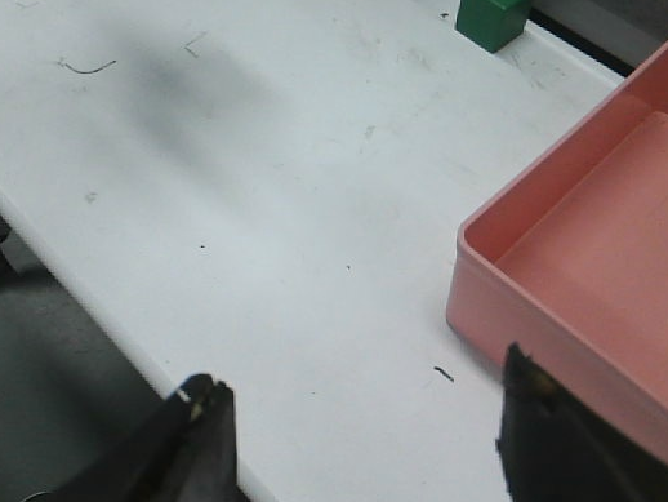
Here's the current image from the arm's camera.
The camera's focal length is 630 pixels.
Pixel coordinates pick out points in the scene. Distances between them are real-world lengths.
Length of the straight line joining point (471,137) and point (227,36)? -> ~9.6 in.
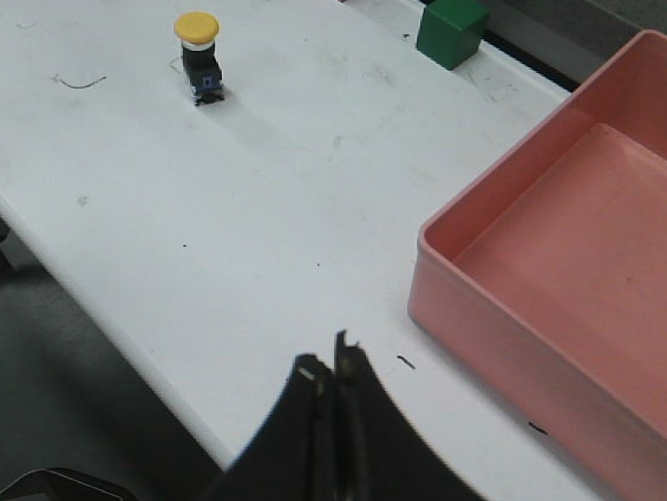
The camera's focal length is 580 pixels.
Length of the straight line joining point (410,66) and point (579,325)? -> ~12.1 in.
